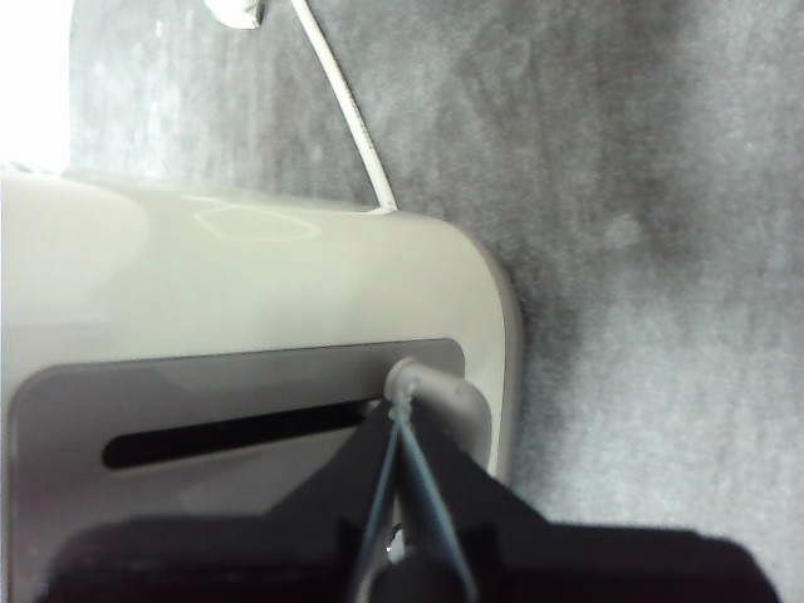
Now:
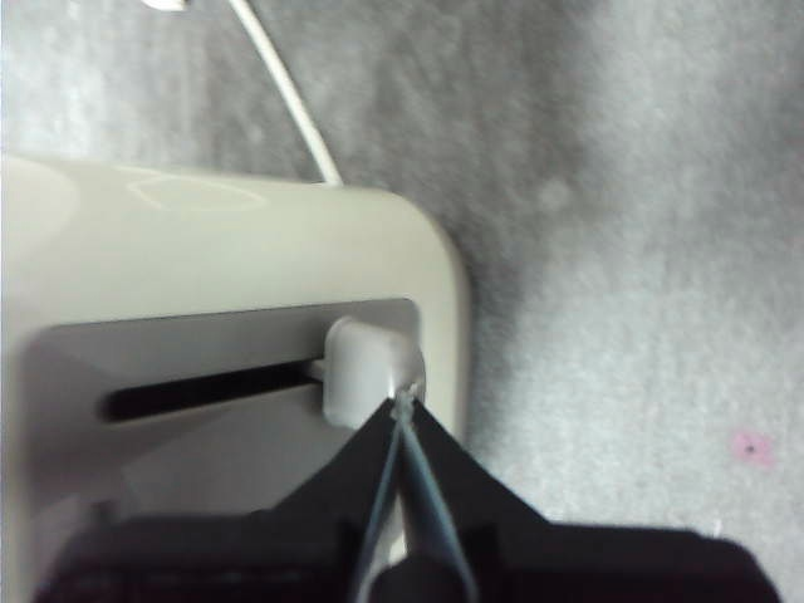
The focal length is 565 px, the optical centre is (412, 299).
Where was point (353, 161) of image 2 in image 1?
[409, 184]
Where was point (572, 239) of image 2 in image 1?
[640, 282]
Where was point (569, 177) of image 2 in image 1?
[641, 214]
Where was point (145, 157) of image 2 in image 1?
[212, 171]
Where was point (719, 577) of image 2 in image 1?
on the gripper
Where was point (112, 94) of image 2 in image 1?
[187, 109]
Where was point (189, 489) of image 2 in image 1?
hidden
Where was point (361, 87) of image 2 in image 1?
[422, 109]
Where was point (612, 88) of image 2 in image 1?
[696, 118]
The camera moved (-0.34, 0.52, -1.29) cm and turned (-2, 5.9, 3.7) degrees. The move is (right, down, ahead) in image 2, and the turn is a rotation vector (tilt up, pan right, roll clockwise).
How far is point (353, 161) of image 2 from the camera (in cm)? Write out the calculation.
Match in image 1: (409, 184)
Lens distortion: small
With the camera's turn undone = (409, 184) rotated by (2, -5.9, -3.7) degrees = (342, 165)
Disparity in x = 342 - 353 = -11 px
Pixels from centre = 342 - 412 = -70 px
Depth = (focal length · move right - pixels from centre · move ahead) / disparity = (565 · (-0.34) - (-70) · (-1.29)) / (-11) = (-192.1 - 90.3) / (-11) = -282.4 / (-11) = 25.7 cm
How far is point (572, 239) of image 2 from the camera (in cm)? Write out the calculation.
Match in image 1: (640, 282)
Lens distortion: small
With the camera's turn undone = (640, 282) rotated by (2, -5.9, -3.7) degrees = (573, 251)
Disparity in y = 251 - 239 = 12 px
Pixels from centre = 251 - 299 = -48 px
Depth = (focal length · move down - pixels from centre · move ahead) / disparity = (565 · 0.52 - (-48) · (-1.29)) / 12 = (293.8 - 61.92) / 12 = 231.88 / 12 = 19.3 cm
